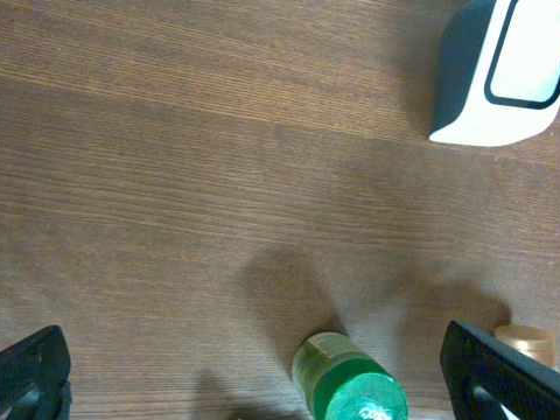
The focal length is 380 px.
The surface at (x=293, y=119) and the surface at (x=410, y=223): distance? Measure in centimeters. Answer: roughly 15.1 cm
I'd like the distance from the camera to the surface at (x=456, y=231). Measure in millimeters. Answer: roughly 386 mm
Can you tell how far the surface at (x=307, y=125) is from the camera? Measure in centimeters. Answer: roughly 34.3 cm
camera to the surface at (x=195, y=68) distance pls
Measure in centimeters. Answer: roughly 31.7 cm
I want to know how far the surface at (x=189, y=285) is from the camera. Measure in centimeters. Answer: roughly 32.2 cm
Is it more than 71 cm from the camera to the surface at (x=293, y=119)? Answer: no
